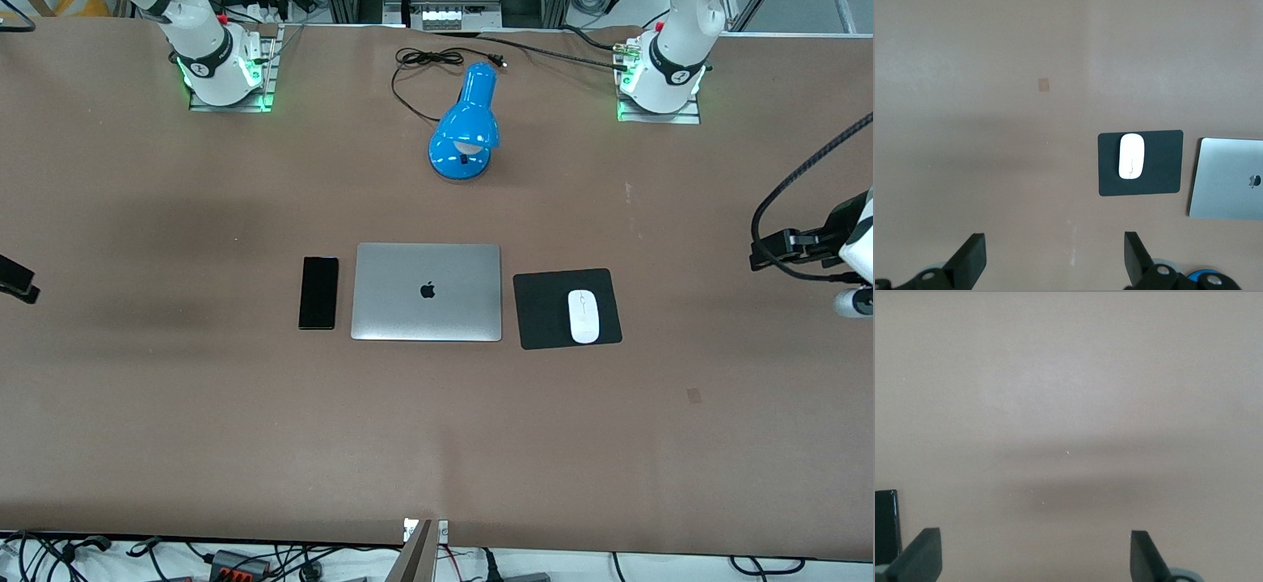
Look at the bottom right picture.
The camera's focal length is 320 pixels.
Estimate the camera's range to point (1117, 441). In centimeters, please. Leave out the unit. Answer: 55.3
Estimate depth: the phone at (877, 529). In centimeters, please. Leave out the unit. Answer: 55.0
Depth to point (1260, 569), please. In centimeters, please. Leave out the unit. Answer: 57.6
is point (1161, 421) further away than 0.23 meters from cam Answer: Yes.
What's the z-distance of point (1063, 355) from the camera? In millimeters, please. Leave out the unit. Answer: 540
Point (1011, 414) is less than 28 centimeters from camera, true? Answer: No.
